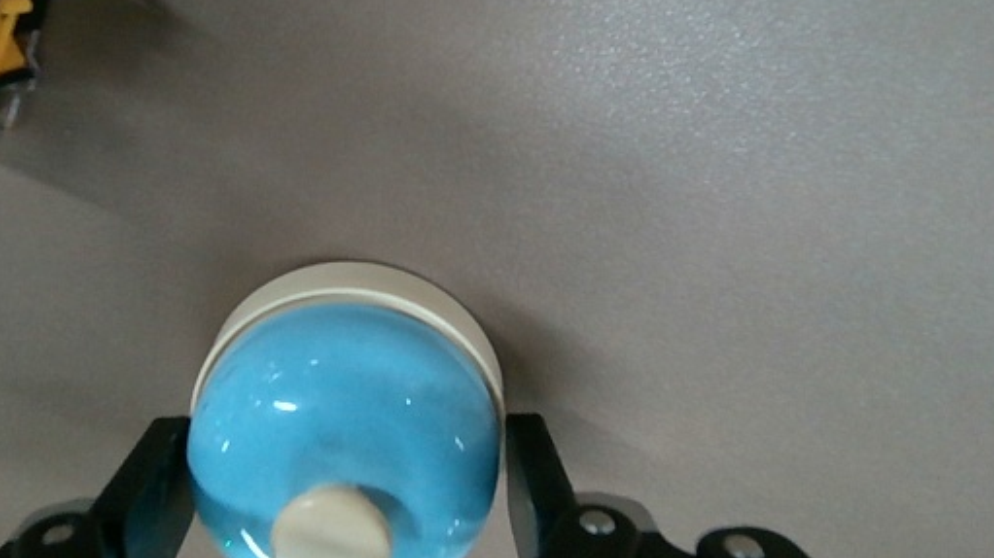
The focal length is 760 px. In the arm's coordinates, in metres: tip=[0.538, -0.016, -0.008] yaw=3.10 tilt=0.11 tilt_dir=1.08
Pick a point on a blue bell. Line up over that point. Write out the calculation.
Blue bell: at (345, 452)
Where the gripper would land: (347, 446)
Offset right in the image ≈ 0.004 m
Offset up in the image ≈ 0.023 m
Image right, in the arm's axes = (cos(yaw), sin(yaw)) = (cos(3.10), sin(3.10)) = (-0.999, 0.042)
Image up, in the arm's axes = (-sin(yaw), cos(yaw)) = (-0.042, -0.999)
Move = offset right × image right + offset up × image up = 0.004 × (-0.999, 0.042) + 0.023 × (-0.042, -0.999) = (-0.005, -0.023) m
Target = tip + move = (0.538, -0.016) + (-0.005, -0.023) = (0.533, -0.039) m
Length of the move = √((-0.005)² + (-0.023)²) = 0.024 m
Lined up before moving (within 0.02 m)? 0.024 ≥ 0.02, so no
